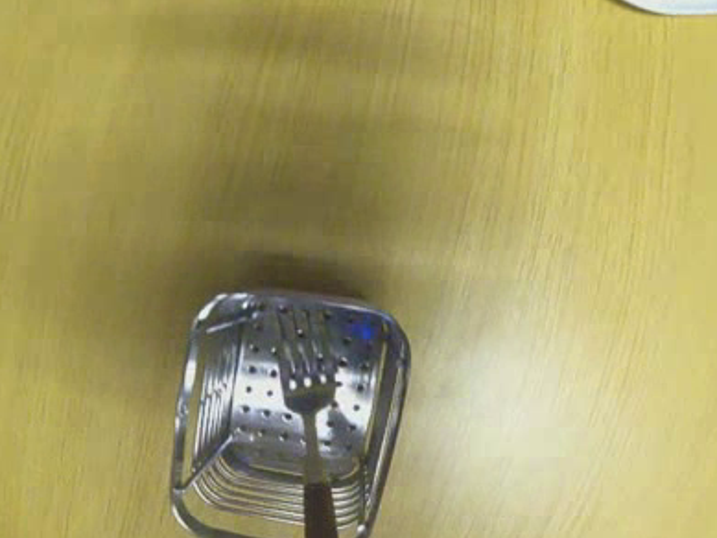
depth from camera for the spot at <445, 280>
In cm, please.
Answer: 28.6 centimetres
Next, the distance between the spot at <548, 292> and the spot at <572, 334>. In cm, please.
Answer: 2.6 centimetres
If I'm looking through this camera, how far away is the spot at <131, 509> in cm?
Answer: 28.8 centimetres
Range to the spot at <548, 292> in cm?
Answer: 28.4 centimetres
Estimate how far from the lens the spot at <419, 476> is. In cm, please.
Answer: 28.0 centimetres
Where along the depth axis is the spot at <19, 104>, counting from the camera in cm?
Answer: 30.2 centimetres
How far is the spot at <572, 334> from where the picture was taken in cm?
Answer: 28.2 centimetres
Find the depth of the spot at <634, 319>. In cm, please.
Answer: 28.1 centimetres
